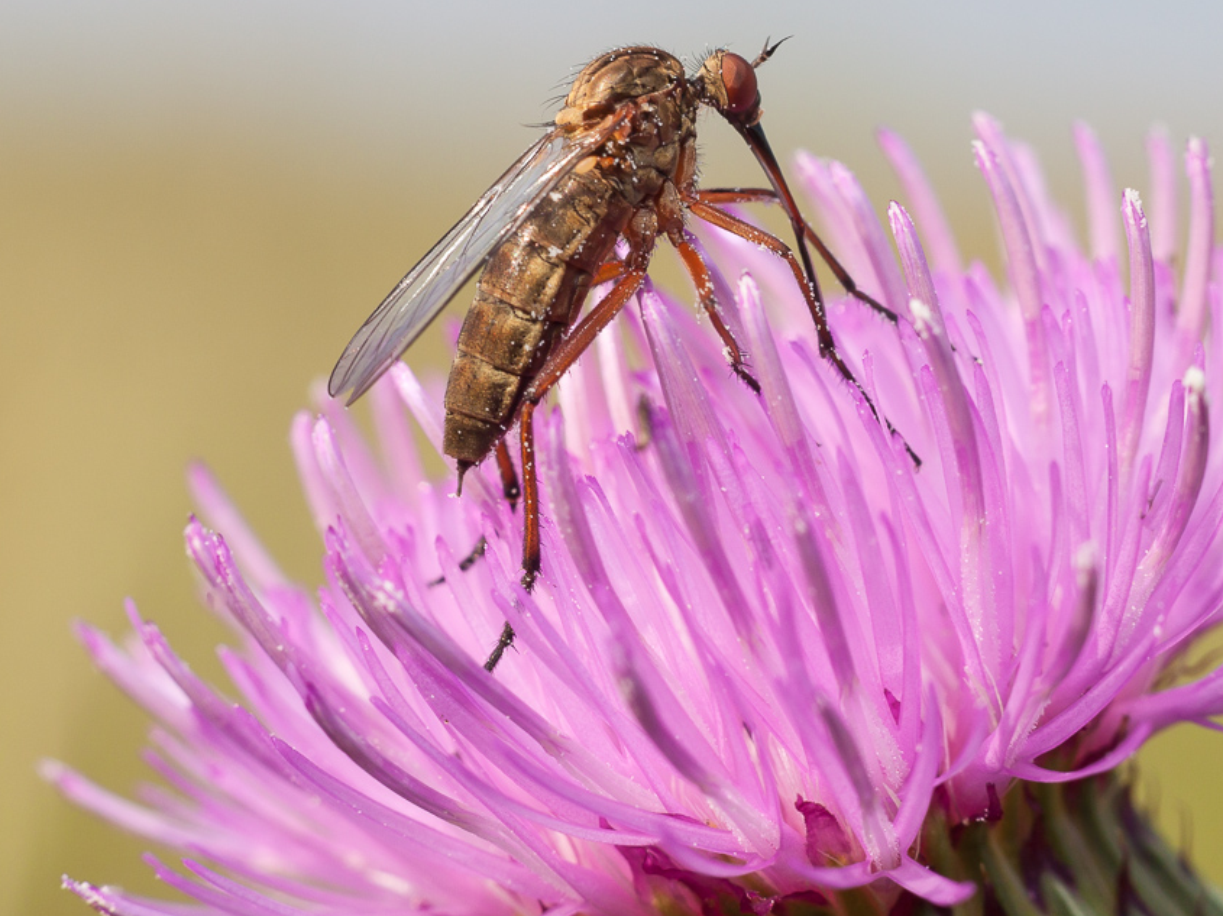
(1) What is the distance between the camera and the fly, in mm? No need to be exact.
Solution: ~45 mm
(2) Depth estimate for the pink thistle flower, please. [mm] No need to be exact.
Solution: ~36 mm
(3) From the pink thistle flower at pixel (790, 578), how far is the spot at (513, 384), in mm? No need to be exact.
Solution: ~9 mm
(4) How far would I have to move to get from the spot at (754, 673) to the spot at (565, 264) in a straight line, in mm? No need to be exact.
Solution: ~13 mm
